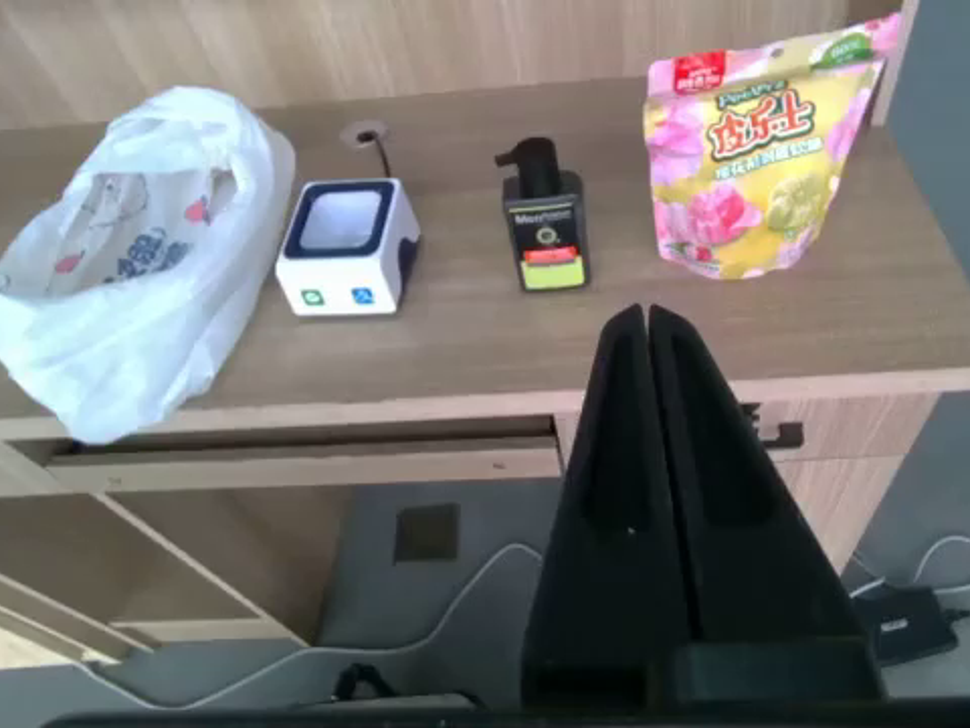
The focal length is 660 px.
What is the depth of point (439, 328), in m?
0.576
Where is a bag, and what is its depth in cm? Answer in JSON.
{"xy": [108, 312], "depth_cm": 49.3}
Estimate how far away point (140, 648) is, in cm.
109.6
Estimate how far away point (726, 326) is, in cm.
55.3
